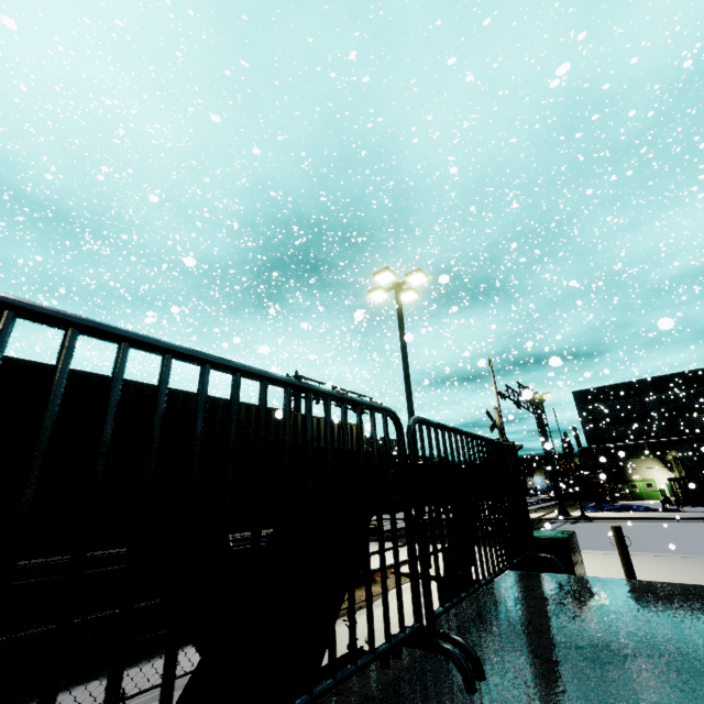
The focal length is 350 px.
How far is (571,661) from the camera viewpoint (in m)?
1.35

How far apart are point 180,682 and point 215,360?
604cm

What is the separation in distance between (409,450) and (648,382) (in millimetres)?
60127

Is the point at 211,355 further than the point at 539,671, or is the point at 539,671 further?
the point at 539,671

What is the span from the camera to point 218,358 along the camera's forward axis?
0.93 m

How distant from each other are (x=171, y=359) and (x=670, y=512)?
3487 centimetres

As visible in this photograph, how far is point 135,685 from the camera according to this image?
14.1 ft

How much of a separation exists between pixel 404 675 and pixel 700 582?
34.2 ft

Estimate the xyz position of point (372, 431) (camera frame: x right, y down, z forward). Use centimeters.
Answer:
(8, 33, 144)

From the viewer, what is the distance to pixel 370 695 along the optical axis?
1.19 metres

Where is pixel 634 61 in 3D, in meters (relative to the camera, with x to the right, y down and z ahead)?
(8.15, -8.41, 10.17)

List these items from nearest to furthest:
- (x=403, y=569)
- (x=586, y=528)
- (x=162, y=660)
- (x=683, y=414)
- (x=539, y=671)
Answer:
(x=539, y=671) < (x=162, y=660) < (x=403, y=569) < (x=586, y=528) < (x=683, y=414)

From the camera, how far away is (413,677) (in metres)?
1.29

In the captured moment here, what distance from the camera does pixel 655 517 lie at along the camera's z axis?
72.2 feet

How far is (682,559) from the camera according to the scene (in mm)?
9961

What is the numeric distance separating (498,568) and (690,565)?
1135 cm

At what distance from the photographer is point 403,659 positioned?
56.5 inches

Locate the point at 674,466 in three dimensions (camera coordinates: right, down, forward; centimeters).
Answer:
(3766, 1341, 4106)

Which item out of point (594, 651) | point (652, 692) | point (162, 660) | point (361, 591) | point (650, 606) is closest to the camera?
point (652, 692)

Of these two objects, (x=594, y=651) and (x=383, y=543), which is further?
(x=594, y=651)

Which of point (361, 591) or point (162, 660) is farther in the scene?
point (361, 591)

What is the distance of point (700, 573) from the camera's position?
8336 mm

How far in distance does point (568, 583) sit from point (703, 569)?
10.3 meters
